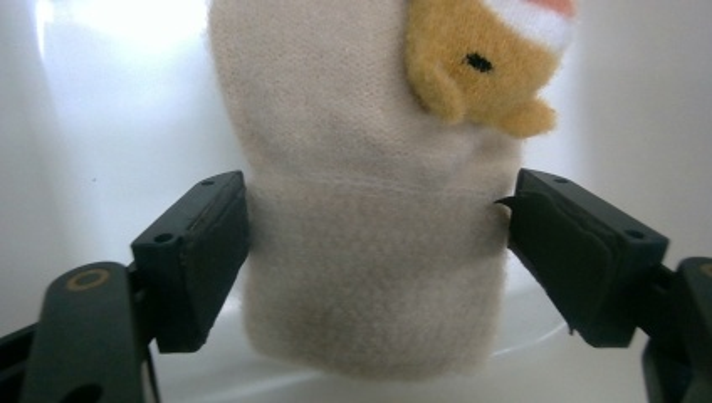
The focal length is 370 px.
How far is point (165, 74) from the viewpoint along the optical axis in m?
0.119

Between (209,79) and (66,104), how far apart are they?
4.4 cm

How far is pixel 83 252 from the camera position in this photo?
4.71 inches

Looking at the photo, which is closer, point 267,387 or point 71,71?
point 71,71

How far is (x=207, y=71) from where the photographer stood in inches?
4.76

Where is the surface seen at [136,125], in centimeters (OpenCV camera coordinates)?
(-7.2, -2.5, 11.8)

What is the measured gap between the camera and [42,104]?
4.41 inches

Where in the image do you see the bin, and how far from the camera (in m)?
[108, 101], 0.116 m

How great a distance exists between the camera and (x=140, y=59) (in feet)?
0.383

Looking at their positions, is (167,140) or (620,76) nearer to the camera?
(167,140)

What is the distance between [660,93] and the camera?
0.159 meters

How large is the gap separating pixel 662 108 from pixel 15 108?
244 millimetres

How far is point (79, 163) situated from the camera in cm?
11.6

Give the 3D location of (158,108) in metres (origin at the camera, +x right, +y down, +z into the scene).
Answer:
(-0.065, -0.031, 0.119)

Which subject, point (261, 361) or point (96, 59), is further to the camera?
point (261, 361)

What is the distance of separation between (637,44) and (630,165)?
0.170 ft

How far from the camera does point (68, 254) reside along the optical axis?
0.119 metres
